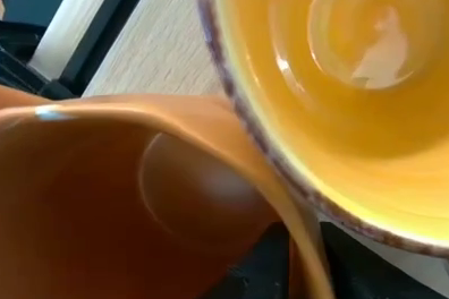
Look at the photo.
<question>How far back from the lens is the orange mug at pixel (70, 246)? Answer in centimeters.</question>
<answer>12.2 cm.</answer>
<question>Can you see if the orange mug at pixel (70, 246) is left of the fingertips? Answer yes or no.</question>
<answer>Yes.</answer>
